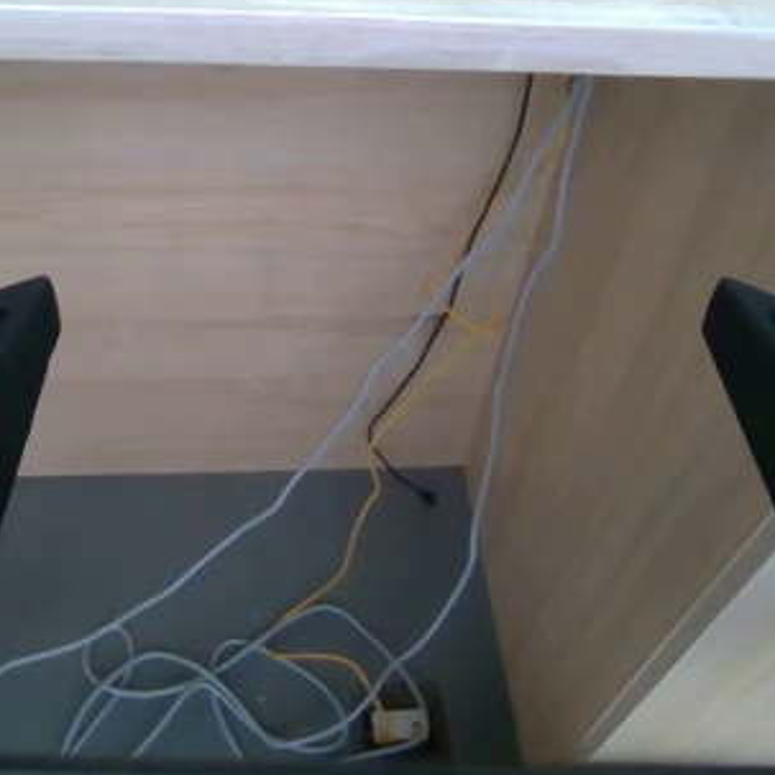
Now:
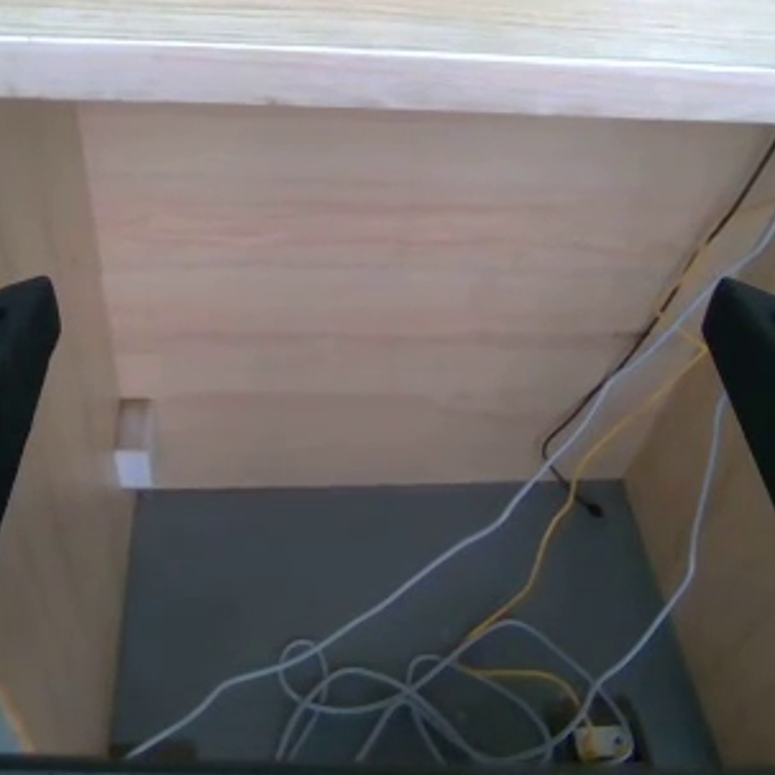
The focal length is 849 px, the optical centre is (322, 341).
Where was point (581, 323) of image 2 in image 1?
[376, 307]
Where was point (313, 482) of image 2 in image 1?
[147, 467]
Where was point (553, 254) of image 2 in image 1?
[326, 237]
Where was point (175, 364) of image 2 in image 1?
out of view
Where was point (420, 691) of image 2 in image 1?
[220, 675]
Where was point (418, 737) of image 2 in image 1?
[213, 721]
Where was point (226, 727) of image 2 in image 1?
[22, 703]
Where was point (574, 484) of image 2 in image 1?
[409, 472]
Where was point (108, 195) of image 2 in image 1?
out of view
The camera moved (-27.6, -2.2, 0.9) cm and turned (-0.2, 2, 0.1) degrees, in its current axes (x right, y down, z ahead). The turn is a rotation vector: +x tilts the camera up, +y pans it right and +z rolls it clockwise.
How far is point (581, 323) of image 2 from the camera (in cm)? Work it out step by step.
Match in image 1: (376, 307)
Lens distortion: small
With the camera's turn undone = (376, 307) rotated by (0.2, -2, -0.1) degrees = (346, 304)
Disparity in x = 346 - 581 = -235 px
Pixels from centre = 346 - 322 = 24 px
Depth = (focal length × move right - pixels from centre × move ahead) / disparity = (849 × (-27.6) - 24 × 0.9) / (-235) = (-23432.4 - 21.6) / (-235) = -23454 / (-235) = 99.8 cm
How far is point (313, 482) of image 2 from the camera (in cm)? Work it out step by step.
Match in image 1: (147, 467)
Lens distortion: small
With the camera's turn undone = (147, 467) rotated by (0.2, -2, -0.1) degrees = (116, 465)
Disparity in x = 116 - 313 = -197 px
Pixels from centre = 116 - 322 = -206 px
Depth = (focal length × move right - pixels from centre × move ahead) / disparity = (849 × (-27.6) - (-206) × 0.9) / (-197) = (-23432.4 - (-185.4)) / (-197) = -23247 / (-197) = 118.0 cm
